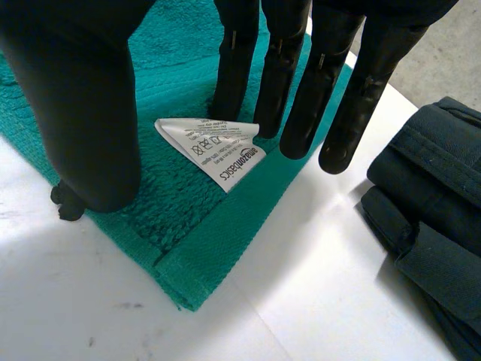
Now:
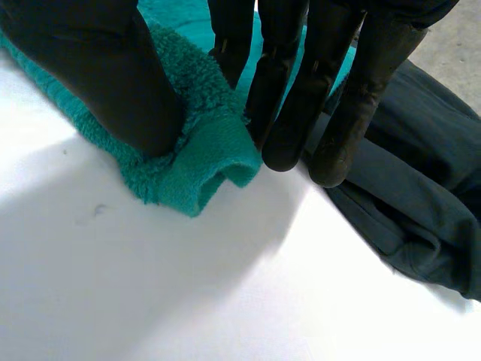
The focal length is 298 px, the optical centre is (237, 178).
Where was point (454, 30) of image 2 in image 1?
out of view
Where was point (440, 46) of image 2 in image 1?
out of view
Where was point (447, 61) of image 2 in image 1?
out of view
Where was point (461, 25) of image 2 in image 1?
out of view
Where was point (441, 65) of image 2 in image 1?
out of view
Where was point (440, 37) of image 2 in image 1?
out of view
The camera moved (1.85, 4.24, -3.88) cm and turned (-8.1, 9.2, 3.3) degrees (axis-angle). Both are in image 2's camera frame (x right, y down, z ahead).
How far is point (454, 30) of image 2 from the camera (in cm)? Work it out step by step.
Same point in image 1: out of view, so can't triangulate
Estimated depth ≈ 48.8 cm
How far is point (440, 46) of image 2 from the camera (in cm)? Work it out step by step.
Same point in image 1: out of view, so can't triangulate
Estimated depth ≈ 50.5 cm
